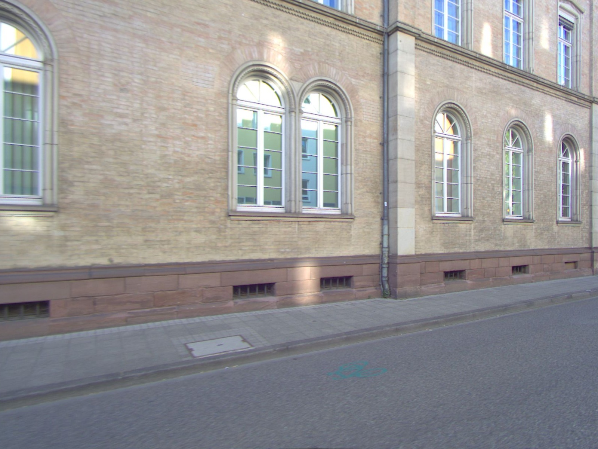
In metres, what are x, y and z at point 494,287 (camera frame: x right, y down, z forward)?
(4.96, 1.53, 9.04)

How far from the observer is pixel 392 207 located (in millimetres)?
8314

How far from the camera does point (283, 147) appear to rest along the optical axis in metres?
7.57

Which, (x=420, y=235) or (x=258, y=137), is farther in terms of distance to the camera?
(x=420, y=235)

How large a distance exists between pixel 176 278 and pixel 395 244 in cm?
468

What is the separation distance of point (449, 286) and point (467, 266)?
926 mm

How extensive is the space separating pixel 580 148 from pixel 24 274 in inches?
619

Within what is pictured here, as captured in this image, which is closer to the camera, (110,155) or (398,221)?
(110,155)

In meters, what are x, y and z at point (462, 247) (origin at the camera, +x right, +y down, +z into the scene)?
(4.34, 0.59, 9.50)

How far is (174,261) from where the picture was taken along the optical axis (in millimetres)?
6318

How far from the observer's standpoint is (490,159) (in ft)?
32.8

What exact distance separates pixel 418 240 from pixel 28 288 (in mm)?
7416

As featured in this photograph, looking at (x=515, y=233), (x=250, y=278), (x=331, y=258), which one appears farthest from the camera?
(x=515, y=233)

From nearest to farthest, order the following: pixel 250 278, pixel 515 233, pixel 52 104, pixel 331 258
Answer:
1. pixel 52 104
2. pixel 250 278
3. pixel 331 258
4. pixel 515 233

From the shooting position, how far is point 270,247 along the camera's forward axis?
7202 mm

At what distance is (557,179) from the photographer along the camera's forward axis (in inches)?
474

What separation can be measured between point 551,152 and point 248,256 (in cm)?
1054

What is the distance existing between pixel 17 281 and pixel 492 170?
34.9 ft

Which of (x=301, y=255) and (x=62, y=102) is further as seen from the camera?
(x=301, y=255)

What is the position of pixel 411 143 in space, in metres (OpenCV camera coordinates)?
(2.66, -1.84, 8.53)

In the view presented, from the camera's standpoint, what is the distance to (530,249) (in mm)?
10657

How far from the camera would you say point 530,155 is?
428 inches

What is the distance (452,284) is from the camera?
898cm
